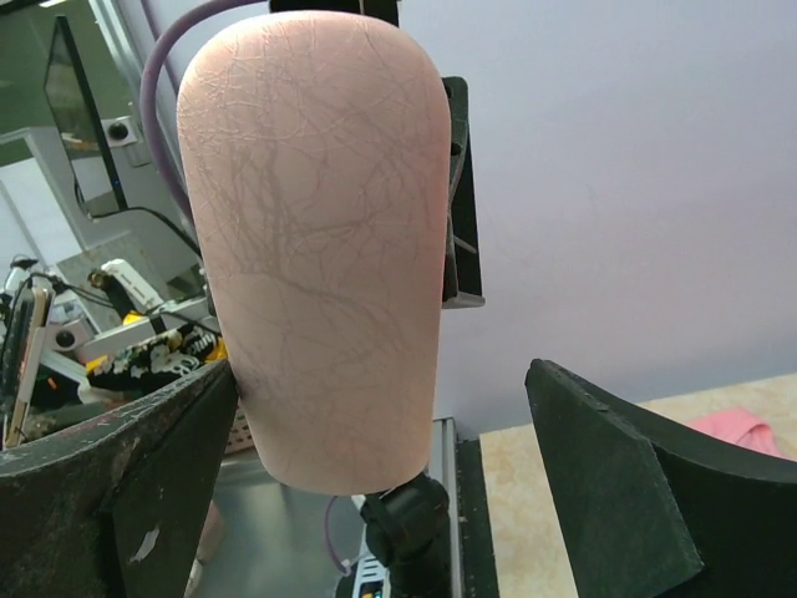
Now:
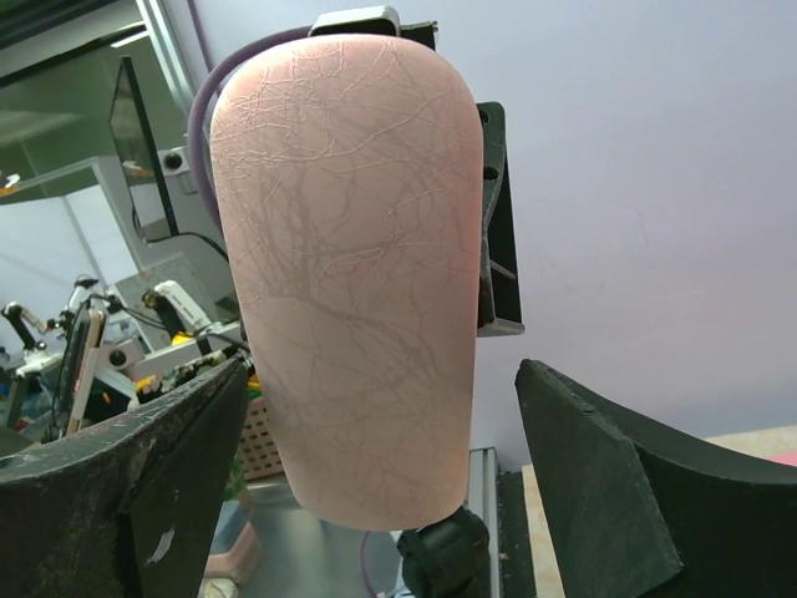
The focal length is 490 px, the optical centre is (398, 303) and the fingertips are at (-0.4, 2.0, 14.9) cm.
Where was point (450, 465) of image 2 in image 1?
[414, 432]
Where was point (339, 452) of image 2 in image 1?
[308, 423]
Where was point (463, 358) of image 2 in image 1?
[429, 332]
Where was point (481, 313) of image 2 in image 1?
[445, 288]
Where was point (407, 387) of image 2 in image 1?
[375, 360]
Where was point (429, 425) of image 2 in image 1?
[395, 395]
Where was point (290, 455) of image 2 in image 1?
[260, 427]
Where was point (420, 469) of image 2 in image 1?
[386, 436]
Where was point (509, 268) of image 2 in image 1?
[471, 243]
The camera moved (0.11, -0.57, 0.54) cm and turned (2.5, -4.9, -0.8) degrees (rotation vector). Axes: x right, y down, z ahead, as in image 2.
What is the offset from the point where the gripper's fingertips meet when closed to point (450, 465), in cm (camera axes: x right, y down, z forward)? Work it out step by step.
Same point in image 1: (414, 432)
Lens distortion: small
Corrected for the turn = (414, 432) rotated by (-2.5, 4.9, 0.8) degrees = (455, 457)
Shift in y = 457 - 465 = -8 px, too small to triangulate
Depth by eye ≈ 14.2 cm
Right of the camera = (x - centre x) × depth / focal length = (450 - 398) × 14.2 / 490 = 1.5 cm
Down from the camera = (y - centre y) × depth / focal length = (465 - 303) × 14.2 / 490 = 4.7 cm
Offset = (right, down, depth) - fingertips = (1.5, 4.7, 14.2) - (-0.4, 2.0, 14.9) = (1.9, 2.7, -0.7) cm
If I closed now, would that point be between the fingertips? maybe
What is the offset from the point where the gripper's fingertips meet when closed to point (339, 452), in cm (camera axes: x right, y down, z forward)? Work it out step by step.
Same point in image 1: (308, 423)
Lens distortion: small
Corrected for the turn = (308, 423) rotated by (-2.5, 4.9, 0.8) degrees = (348, 443)
Shift in x = 348 - 339 = 9 px, too small to triangulate
Depth by eye ≈ 13.5 cm
Right of the camera = (x - centre x) × depth / focal length = (339 - 398) × 13.5 / 490 = -1.6 cm
Down from the camera = (y - centre y) × depth / focal length = (452 - 303) × 13.5 / 490 = 4.1 cm
Offset = (right, down, depth) - fingertips = (-1.6, 4.1, 13.5) - (-0.4, 2.0, 14.9) = (-1.2, 2.1, -1.4) cm
If I closed now, would that point be between the fingertips? maybe
